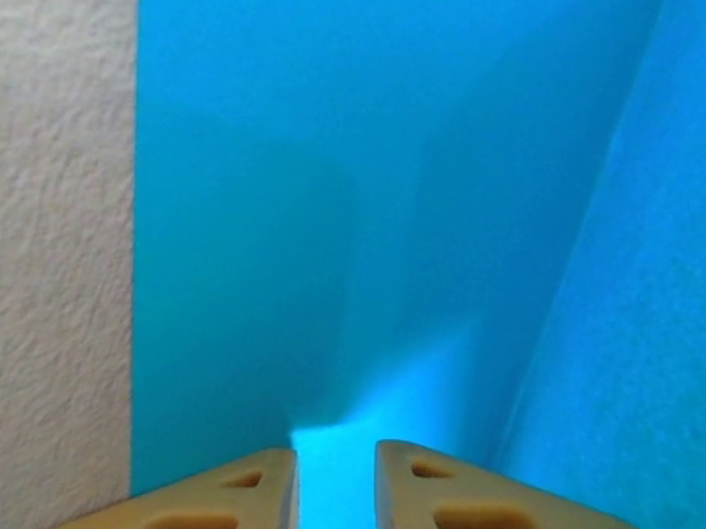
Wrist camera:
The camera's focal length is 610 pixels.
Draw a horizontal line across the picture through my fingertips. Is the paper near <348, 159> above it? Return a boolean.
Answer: True
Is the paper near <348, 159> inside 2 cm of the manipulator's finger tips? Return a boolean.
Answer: False
